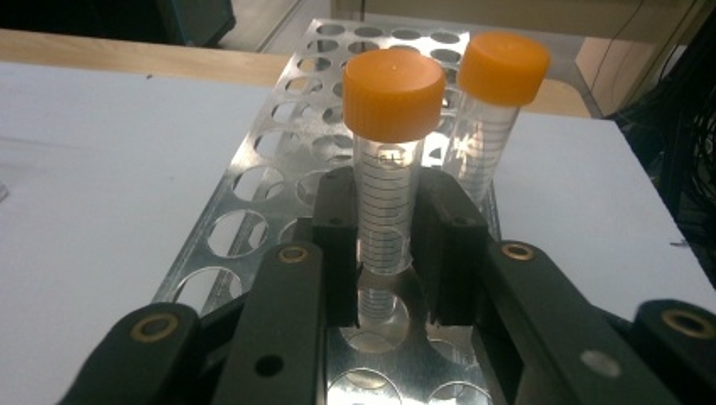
Tell me which of the surface at (645, 107) and the surface at (519, 307) is more distant from the lens.
The surface at (645, 107), I'd say.
What's the length of the vector from the surface at (504, 49) to the surface at (639, 124)?
Around 53.5 inches.
Depth estimate for the surface at (586, 81), please.
I'd say 68.8 inches.
Can you estimate how far the surface at (645, 107) is from the surface at (431, 157)?
About 51.2 inches apart.
If you measured from the camera, would the surface at (431, 157) or the surface at (504, 49) be closer?
Going with the surface at (504, 49).
How far away does the surface at (615, 306) sit from the point where this was shot?
I'd estimate 7.4 inches.
camera to the surface at (639, 124) distance pls
44.8 inches, roughly.
